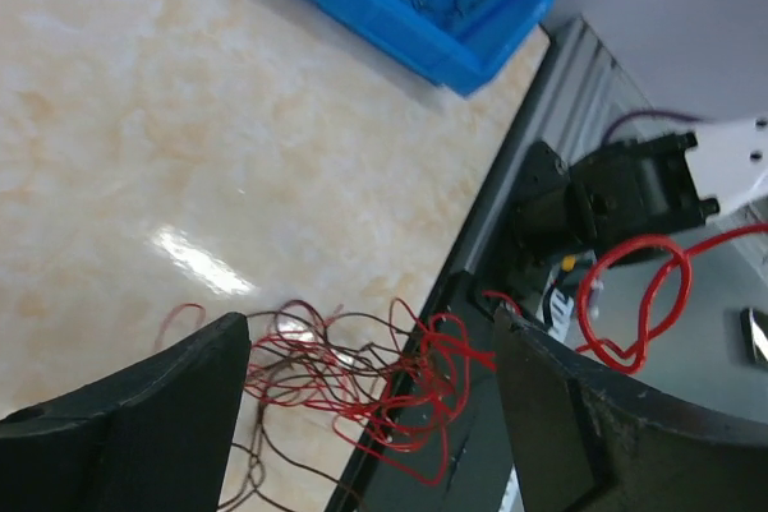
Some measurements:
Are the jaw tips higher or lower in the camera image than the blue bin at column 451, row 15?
Lower.
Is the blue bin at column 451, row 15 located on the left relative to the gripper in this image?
No.
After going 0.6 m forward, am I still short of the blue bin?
No.
